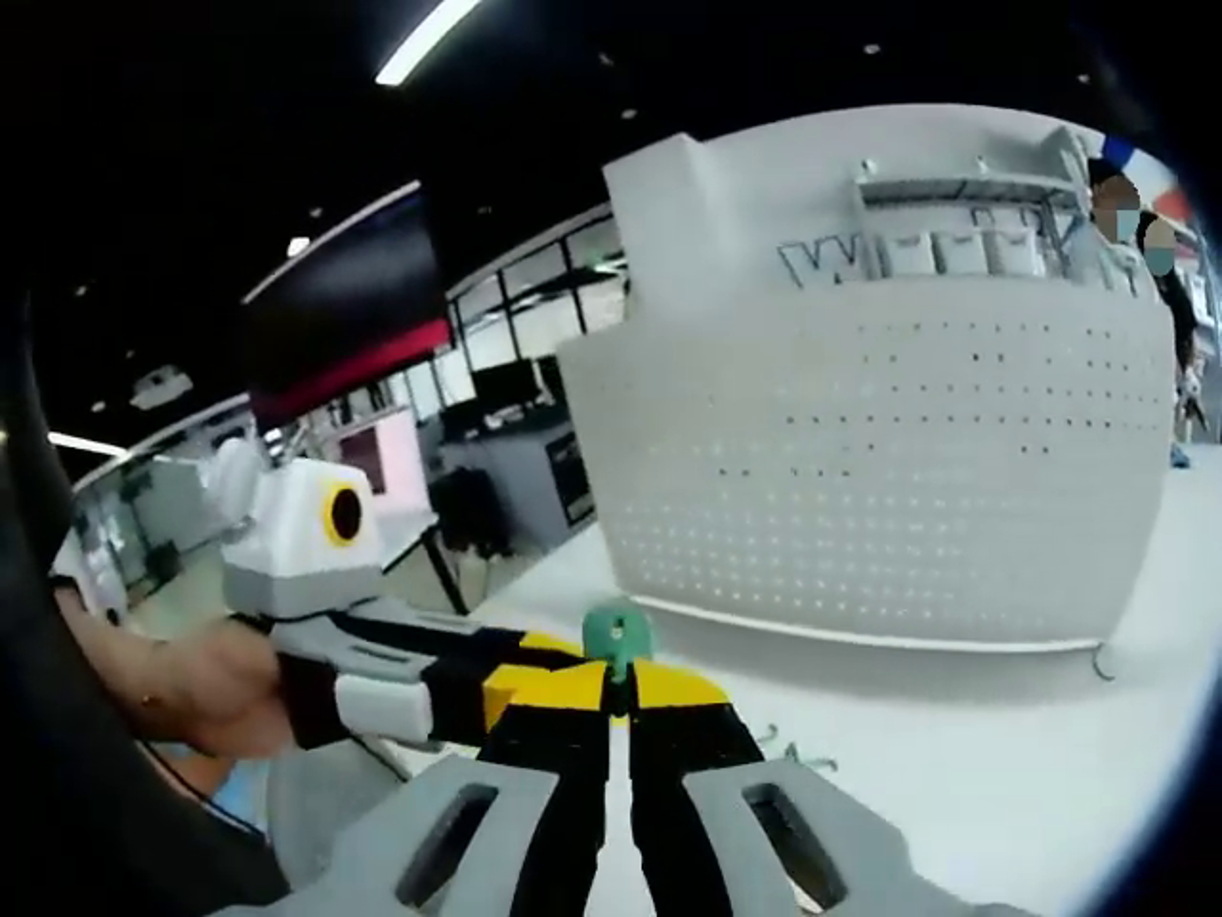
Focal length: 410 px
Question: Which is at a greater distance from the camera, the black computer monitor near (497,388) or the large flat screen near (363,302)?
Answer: The black computer monitor.

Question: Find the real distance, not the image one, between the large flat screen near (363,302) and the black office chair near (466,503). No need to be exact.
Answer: 2251 mm.

